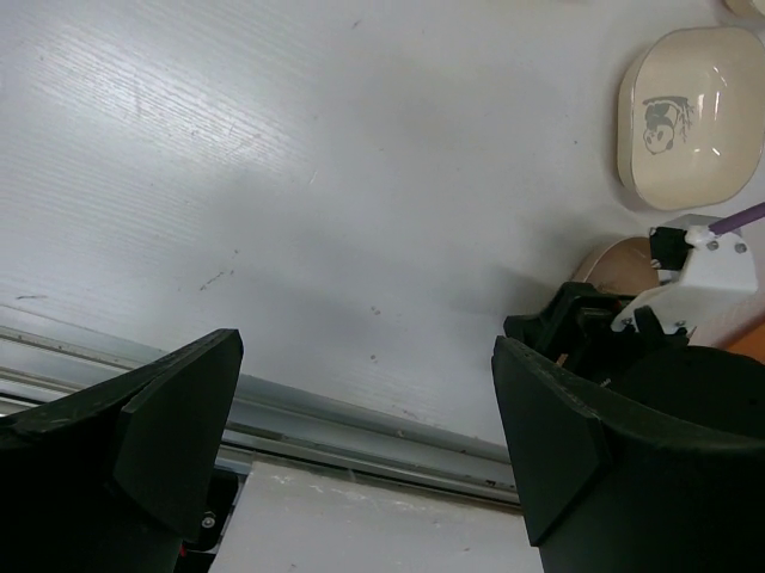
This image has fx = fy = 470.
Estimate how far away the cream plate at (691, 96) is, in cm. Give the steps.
Actual size ≈ 15.2 cm
Edges: (691, 30), (691, 207)
Size in pixels = 207 - 30 = 177 px
Distance from the camera = focal length · actual size / size in pixels = 470 · 15.2 / 177 = 40.4 cm
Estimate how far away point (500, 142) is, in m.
0.378
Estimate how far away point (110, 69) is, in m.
0.294
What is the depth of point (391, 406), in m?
0.409
